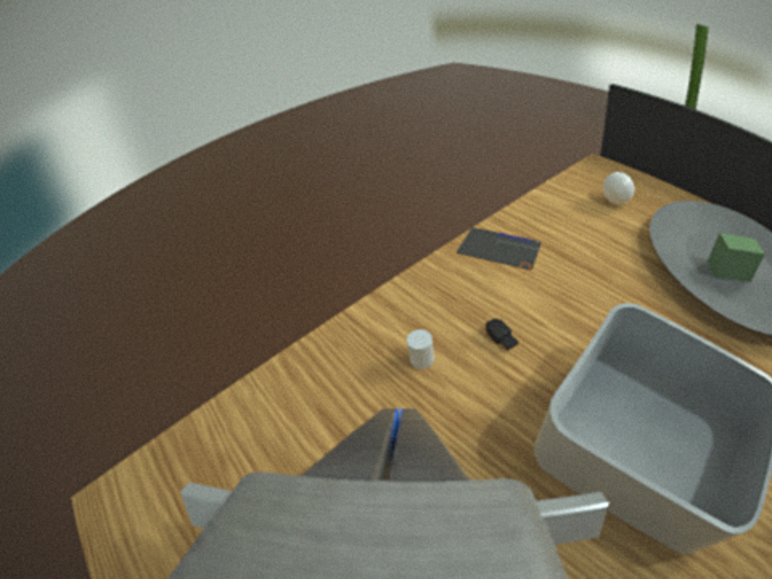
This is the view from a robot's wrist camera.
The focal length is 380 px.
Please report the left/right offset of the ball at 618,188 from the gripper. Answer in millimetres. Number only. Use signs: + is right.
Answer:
263
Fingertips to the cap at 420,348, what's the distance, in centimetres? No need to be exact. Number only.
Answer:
15
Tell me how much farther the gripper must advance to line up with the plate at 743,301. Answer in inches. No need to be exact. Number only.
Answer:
7
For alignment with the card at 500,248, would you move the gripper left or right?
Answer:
right
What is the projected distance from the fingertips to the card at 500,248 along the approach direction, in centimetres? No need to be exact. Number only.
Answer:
29
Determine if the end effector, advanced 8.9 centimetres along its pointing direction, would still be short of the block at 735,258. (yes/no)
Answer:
yes
